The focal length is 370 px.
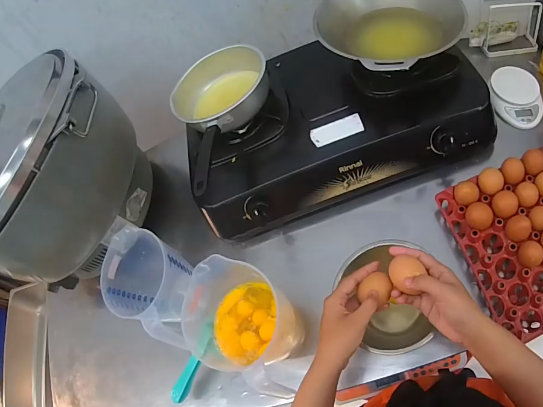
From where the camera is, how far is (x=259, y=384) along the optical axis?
44.6cm

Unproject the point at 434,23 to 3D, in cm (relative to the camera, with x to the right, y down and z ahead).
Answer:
(30.0, -36.5, 61.3)

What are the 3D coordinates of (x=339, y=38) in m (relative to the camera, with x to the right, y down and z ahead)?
(0.119, -0.318, 0.649)

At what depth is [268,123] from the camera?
0.712 metres

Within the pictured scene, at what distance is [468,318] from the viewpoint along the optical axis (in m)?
0.372

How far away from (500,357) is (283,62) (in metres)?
0.690

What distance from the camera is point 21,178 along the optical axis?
1.627 feet

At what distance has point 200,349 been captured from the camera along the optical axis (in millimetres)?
588

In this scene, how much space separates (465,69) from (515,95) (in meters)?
0.140

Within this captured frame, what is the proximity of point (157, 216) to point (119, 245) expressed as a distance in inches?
11.19

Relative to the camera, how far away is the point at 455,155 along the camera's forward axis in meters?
0.605

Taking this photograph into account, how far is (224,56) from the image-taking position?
30.79 inches

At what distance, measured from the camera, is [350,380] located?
0.608 metres

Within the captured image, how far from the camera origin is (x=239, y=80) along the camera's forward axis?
74.1 cm

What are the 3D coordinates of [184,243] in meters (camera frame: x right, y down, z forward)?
(-0.228, 0.100, 0.952)

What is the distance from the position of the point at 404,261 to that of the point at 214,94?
0.500 meters

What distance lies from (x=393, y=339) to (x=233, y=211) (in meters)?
0.361
